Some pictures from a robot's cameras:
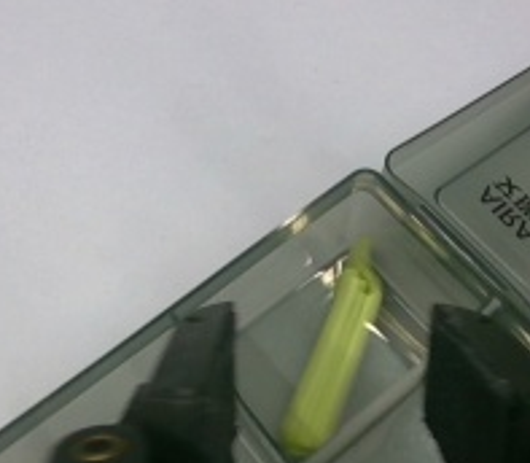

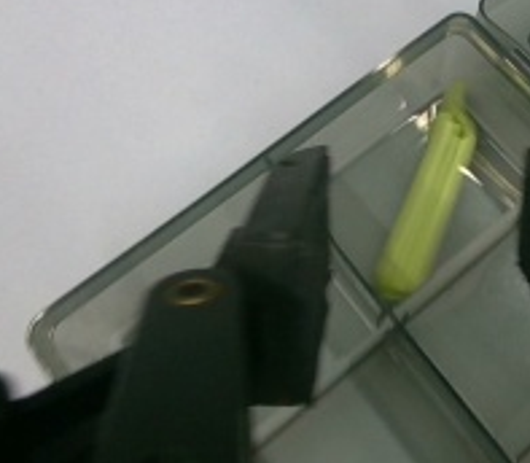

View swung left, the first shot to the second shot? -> yes
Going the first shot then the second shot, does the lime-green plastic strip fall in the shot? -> no
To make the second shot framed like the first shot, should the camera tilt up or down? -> up
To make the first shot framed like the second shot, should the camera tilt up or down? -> down
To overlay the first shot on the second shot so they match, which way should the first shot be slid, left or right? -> right
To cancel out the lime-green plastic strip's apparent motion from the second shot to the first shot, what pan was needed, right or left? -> left
